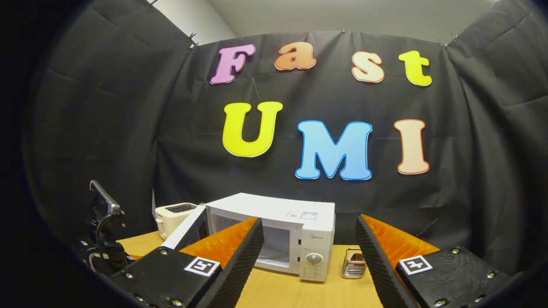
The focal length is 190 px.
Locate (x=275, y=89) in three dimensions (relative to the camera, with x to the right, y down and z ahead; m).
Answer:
(-0.003, -0.374, 0.906)

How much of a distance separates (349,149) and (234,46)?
1.013m

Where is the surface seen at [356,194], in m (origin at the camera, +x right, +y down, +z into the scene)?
(0.355, 0.209, 0.751)

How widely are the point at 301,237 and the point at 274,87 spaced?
0.793m

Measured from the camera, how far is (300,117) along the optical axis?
859mm

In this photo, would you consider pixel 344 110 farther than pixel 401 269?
Yes

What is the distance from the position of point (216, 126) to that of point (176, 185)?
1.491 ft

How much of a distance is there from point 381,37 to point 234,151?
1.147 m

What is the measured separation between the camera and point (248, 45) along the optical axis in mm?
992

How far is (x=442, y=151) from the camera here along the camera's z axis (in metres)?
0.618

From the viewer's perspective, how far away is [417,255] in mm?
68

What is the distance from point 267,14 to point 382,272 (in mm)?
2620

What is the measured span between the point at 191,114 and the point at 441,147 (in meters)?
1.352

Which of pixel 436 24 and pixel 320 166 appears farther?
pixel 436 24

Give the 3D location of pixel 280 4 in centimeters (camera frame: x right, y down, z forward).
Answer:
(-4.0, -196.2, 152.5)

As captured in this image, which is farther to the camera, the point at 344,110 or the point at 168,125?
the point at 168,125

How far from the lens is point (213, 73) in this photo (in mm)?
1023

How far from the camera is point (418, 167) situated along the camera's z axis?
0.666m

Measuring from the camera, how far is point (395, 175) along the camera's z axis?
0.702 meters

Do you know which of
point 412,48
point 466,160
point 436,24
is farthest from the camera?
point 436,24

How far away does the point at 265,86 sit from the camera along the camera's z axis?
3.026 ft

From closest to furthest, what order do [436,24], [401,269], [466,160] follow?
[401,269], [466,160], [436,24]

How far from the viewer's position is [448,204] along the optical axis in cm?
55.6
